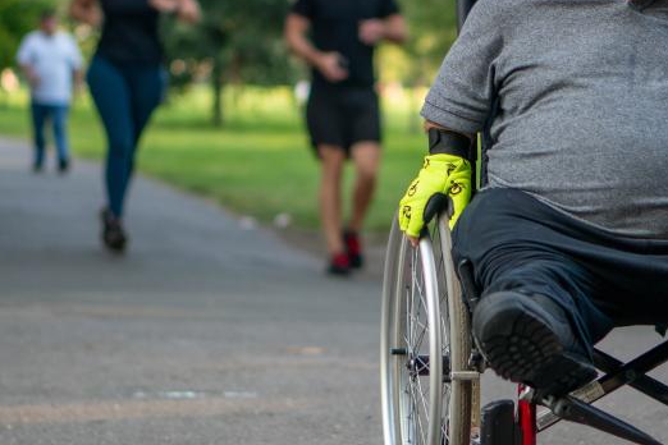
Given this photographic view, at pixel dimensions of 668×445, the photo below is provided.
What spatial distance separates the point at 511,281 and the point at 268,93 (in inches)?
1608

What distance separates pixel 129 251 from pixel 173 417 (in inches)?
230

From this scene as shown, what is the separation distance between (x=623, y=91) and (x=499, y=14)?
369 millimetres

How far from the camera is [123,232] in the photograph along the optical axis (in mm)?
11013

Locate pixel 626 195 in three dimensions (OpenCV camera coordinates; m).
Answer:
(0.64, -0.06, 3.82)

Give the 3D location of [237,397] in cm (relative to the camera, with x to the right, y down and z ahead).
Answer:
(-34, 61, 617)

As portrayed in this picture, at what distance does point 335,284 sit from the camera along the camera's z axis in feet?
32.9

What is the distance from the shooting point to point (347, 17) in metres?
10.2

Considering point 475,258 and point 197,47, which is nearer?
point 475,258

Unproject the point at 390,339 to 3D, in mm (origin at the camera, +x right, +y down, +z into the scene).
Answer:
(146, 300, 4509)

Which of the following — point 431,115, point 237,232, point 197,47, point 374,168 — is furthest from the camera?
point 197,47

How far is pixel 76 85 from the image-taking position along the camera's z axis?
24517mm

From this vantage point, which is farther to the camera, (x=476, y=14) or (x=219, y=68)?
(x=219, y=68)

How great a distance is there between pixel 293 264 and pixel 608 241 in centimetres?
751

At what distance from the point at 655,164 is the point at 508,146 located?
0.36 metres

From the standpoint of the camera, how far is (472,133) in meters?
4.11

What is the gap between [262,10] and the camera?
1673 inches

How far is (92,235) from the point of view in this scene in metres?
12.5

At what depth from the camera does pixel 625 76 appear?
3936 millimetres

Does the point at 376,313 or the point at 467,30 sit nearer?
the point at 467,30

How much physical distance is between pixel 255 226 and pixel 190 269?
364 cm

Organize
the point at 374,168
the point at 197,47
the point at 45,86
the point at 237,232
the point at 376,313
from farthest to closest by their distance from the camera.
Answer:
1. the point at 197,47
2. the point at 45,86
3. the point at 237,232
4. the point at 374,168
5. the point at 376,313

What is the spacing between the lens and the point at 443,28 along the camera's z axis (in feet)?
125
